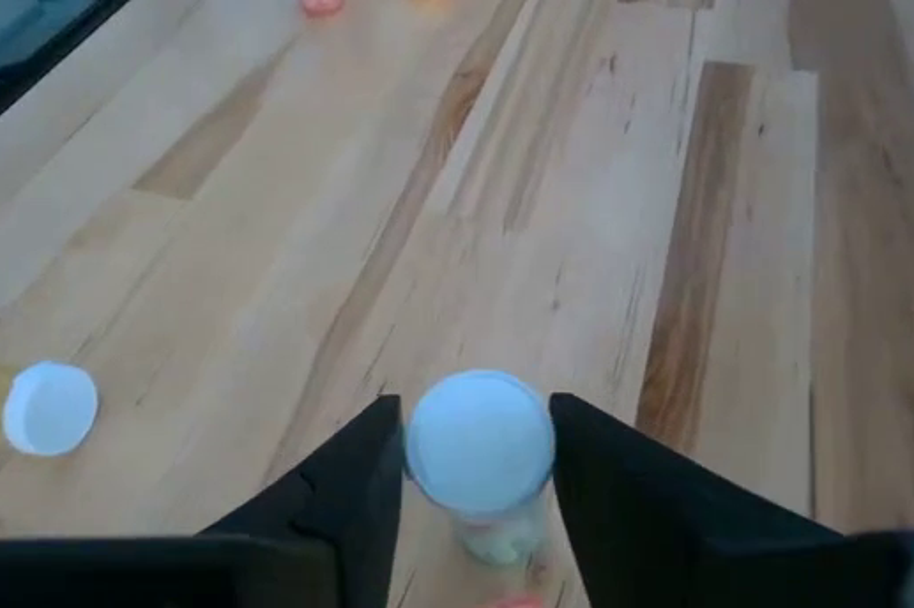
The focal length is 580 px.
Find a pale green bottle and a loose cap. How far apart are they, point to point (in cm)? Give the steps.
Pale green bottle: pixel (479, 455), depth ≈ 10.0 cm
Loose cap: pixel (48, 407), depth ≈ 16.4 cm
Difference in the image plane ≈ 11.9 cm
Depth difference = 16.4 − 10.0 = 6.4 cm
Distance = √(difference in the image plane² + depth difference²) = √(11.9² + 6.4²) = 13.5 cm
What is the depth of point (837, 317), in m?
0.172
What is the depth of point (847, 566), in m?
0.040
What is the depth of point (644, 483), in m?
0.070
